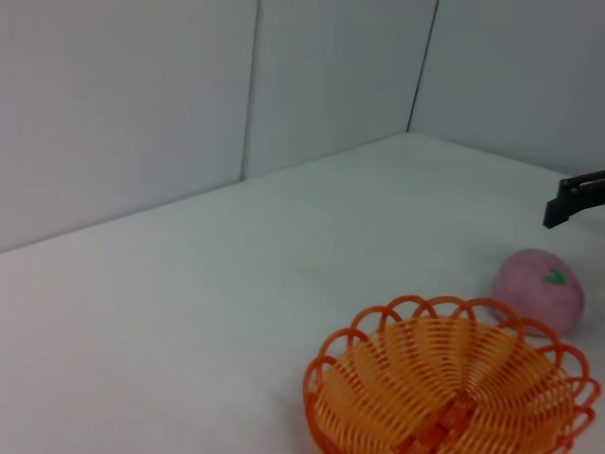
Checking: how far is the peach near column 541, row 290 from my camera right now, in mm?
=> About 390 mm from the camera.
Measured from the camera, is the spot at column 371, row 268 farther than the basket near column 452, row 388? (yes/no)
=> Yes.
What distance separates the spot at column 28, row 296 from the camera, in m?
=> About 0.370 m.
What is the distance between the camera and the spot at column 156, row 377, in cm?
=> Somewhere near 31.6 cm.
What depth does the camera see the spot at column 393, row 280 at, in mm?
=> Maybe 450 mm.
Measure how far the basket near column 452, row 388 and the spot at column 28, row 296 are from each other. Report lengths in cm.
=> Straight line: 26.7 cm.
